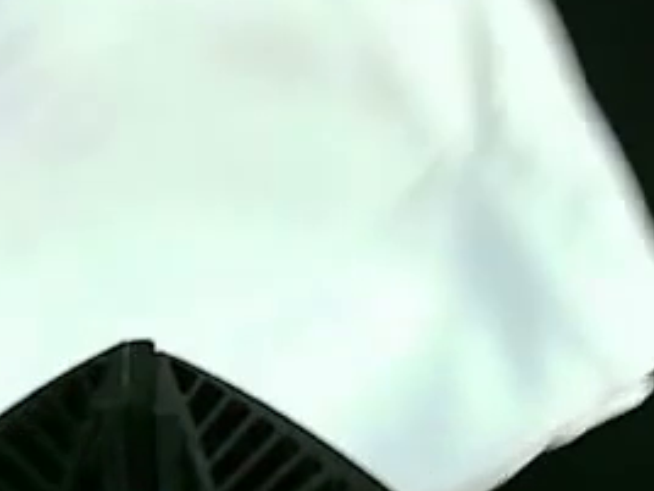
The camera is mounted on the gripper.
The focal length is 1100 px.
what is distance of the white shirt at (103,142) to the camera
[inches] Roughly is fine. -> 9 inches
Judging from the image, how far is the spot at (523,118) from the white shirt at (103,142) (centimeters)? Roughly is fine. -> 9 centimeters
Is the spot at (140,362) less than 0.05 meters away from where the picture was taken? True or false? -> false
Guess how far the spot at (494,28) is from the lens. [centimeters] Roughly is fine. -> 23 centimeters
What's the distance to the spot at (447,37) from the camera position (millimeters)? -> 225 millimeters
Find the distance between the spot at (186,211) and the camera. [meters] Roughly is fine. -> 0.22 meters
